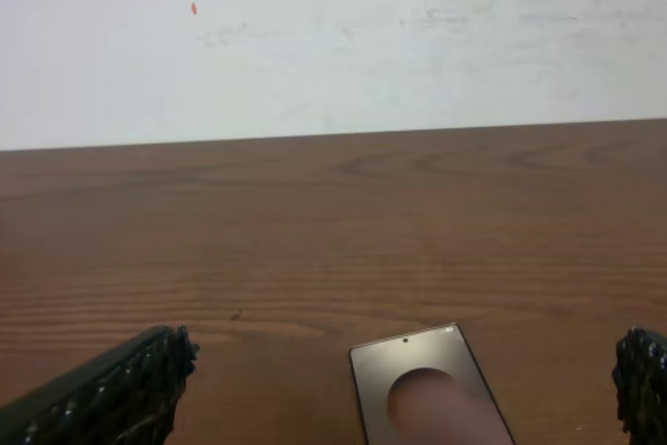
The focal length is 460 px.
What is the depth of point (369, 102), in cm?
59.9
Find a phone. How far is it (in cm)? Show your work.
Pixel: (422, 393)
Endpoints: (361, 413), (485, 383)
Size in pixels = √((485 − 361)² + (413 − 383)²) = 128 px
Real size ≈ 7.6 cm
Depth = focal length × real size / size in pixels = 460 × 7.6 / 128 = 27.3 cm
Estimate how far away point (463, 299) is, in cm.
34.4
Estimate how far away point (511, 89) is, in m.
0.61
